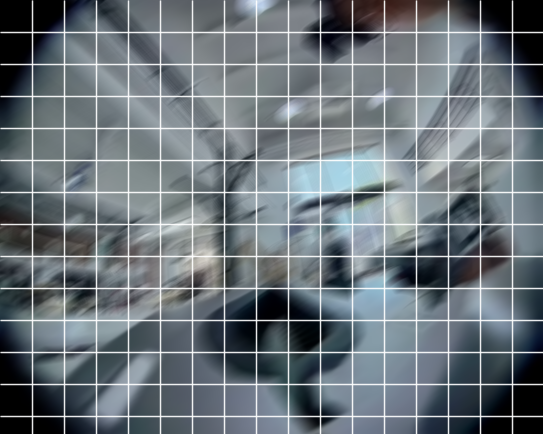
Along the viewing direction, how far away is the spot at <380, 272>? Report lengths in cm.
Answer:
I'd estimate 292 centimetres.
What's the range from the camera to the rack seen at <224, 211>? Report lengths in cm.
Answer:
46 centimetres.
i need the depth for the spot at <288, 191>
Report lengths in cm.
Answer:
Close to 403 centimetres.
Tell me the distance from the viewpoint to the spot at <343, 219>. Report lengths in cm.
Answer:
Estimated at 362 centimetres.
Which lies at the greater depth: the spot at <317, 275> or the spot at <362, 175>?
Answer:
It's the spot at <362, 175>.
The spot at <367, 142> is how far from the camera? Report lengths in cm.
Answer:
Roughly 367 centimetres from the viewpoint.
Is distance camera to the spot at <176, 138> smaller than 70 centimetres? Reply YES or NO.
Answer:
NO
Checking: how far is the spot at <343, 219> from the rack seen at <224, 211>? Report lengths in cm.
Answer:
I get 393 centimetres.
